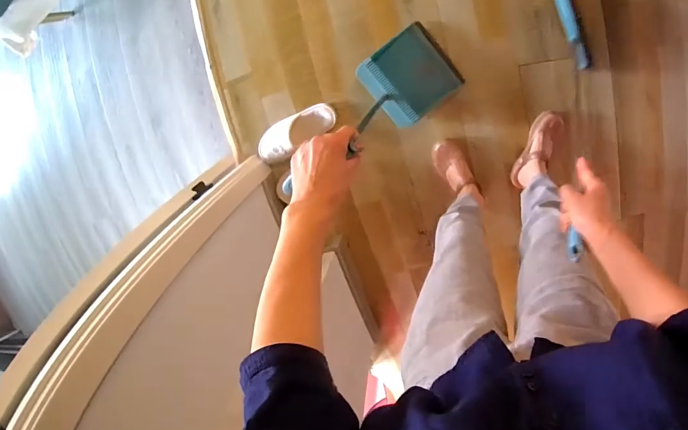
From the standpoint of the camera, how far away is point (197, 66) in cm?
120.2

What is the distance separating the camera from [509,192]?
1196 millimetres

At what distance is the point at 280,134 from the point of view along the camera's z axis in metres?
1.182

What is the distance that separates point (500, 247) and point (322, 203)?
3.456 feet

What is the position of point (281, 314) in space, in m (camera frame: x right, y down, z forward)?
(-0.063, 0.092, 0.368)

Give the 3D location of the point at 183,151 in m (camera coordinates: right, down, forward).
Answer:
(-0.600, -0.221, 1.348)

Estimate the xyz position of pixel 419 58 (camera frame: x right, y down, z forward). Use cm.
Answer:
(18.7, -43.0, 101.3)

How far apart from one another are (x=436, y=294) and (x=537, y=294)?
17.5 centimetres

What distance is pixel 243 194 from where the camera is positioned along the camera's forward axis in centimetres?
104.1

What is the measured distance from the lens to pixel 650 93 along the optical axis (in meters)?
0.926

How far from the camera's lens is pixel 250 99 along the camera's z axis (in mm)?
1210

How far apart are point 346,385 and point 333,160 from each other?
88.5 centimetres

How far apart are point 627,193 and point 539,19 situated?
65.1cm

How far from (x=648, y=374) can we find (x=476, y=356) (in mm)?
259

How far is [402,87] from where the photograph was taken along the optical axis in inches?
40.36

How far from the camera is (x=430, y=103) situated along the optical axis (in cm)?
104.3

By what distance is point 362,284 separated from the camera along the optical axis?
1380 millimetres
